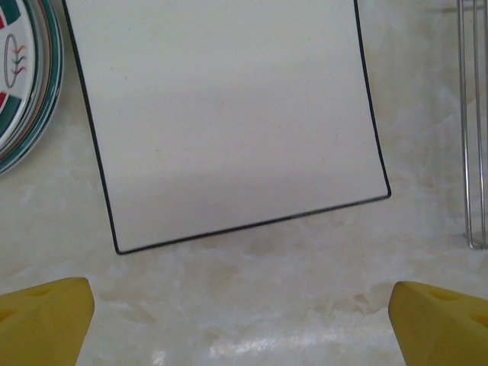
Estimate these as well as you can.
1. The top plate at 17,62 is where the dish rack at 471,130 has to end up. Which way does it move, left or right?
left
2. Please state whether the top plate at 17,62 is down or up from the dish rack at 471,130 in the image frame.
up
